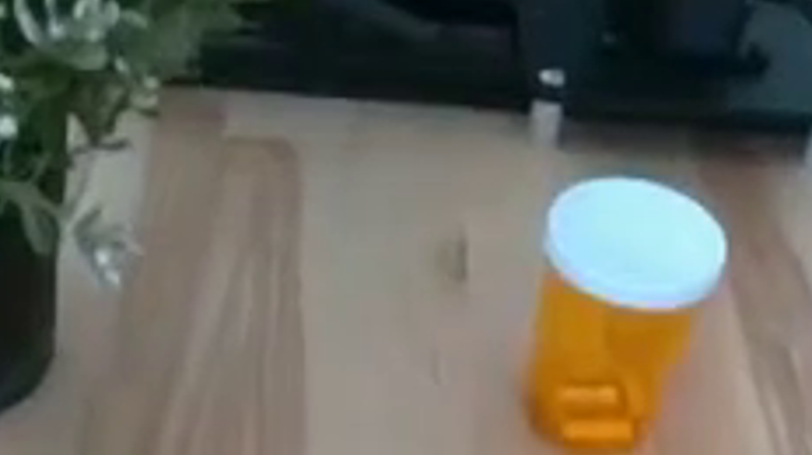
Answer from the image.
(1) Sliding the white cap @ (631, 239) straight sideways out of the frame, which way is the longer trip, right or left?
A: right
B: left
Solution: B
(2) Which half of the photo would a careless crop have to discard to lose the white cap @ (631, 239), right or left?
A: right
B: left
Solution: A
